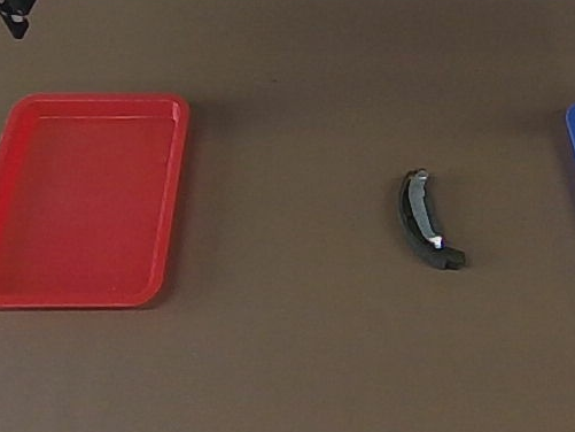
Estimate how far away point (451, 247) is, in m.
0.954
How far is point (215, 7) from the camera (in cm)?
122.0
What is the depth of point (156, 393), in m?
0.847
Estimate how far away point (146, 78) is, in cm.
112.8
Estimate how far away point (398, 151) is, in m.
1.056
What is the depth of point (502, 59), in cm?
116.7
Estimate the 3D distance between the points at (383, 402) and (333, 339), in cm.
9.9
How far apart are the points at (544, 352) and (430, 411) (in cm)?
16.4
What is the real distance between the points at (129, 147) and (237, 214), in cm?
20.2
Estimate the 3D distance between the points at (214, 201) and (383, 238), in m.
0.246
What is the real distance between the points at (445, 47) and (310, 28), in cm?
23.2
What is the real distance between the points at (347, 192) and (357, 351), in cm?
22.9
